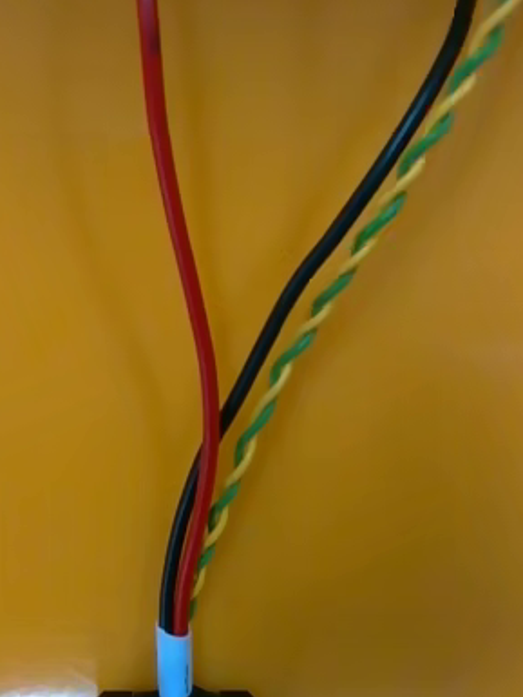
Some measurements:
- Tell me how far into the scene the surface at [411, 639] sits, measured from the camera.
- Approx. 4.0 inches.
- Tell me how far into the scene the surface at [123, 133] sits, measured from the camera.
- Approx. 3.3 inches.
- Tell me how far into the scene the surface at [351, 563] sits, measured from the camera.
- Approx. 3.9 inches.
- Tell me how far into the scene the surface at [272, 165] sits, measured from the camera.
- Approx. 3.4 inches.
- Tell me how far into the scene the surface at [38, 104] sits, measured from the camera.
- Approx. 3.2 inches.
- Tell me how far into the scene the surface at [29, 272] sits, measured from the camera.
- Approx. 3.4 inches.
